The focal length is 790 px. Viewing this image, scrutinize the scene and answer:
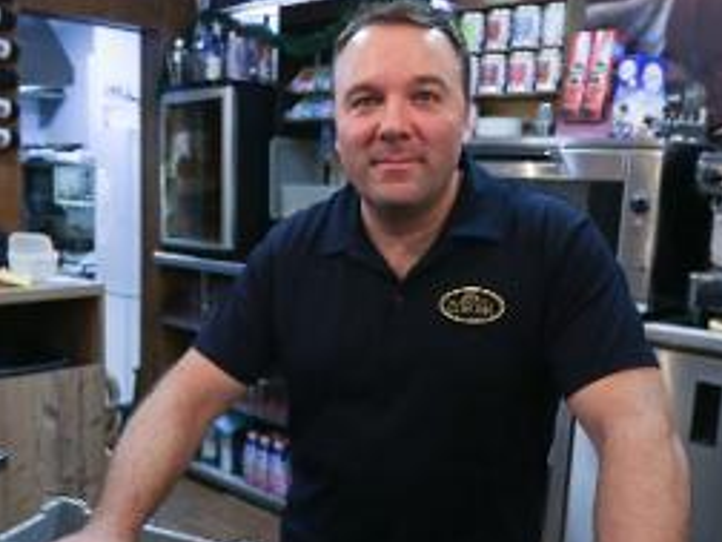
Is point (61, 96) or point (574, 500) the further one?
point (61, 96)

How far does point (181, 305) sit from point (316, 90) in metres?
1.47

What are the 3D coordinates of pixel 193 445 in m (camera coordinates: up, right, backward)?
(-0.29, -0.28, -1.28)

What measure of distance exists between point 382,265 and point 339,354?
171 millimetres

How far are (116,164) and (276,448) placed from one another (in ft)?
6.05

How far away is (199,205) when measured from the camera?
3.97m

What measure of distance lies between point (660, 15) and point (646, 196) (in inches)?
36.8

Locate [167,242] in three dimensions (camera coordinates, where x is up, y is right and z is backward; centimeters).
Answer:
(15, -104, -407)

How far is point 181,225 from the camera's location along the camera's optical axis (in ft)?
13.3

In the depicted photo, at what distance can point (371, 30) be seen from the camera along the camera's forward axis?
1.41 metres

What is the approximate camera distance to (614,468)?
1.16 meters

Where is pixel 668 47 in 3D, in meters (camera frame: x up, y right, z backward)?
(0.86, 1.15, -3.17)

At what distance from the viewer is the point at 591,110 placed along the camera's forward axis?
3.23 m

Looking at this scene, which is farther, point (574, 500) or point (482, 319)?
point (574, 500)

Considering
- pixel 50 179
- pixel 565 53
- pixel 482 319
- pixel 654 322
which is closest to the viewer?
pixel 482 319

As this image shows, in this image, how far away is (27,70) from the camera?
15.5 ft

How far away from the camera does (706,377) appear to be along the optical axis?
247 cm

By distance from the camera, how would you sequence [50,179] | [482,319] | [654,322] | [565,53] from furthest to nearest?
[50,179], [565,53], [654,322], [482,319]

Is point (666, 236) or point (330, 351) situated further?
point (666, 236)

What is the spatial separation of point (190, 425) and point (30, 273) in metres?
1.92

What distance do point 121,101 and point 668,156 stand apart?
288cm

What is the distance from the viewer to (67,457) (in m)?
2.86

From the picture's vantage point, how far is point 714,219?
2.76 m
